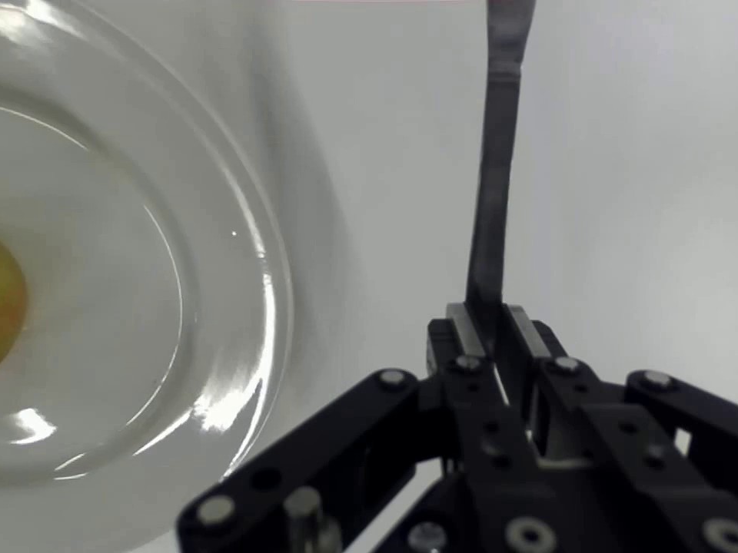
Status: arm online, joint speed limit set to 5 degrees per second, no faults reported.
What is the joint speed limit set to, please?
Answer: 5 degrees per second
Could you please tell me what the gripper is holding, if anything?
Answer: The gripper is holding a slim, flat, grey metal utensil between its jaws.
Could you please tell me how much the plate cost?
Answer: I'm afraid the photo can't show what the plate cost, so I can't tell.
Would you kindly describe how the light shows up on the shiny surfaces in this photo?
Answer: Bright, glossy reflections appear along the rim and inner surface of the plate.
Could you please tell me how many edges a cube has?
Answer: Twelve edges
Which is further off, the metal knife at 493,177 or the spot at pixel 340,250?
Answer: the spot at pixel 340,250
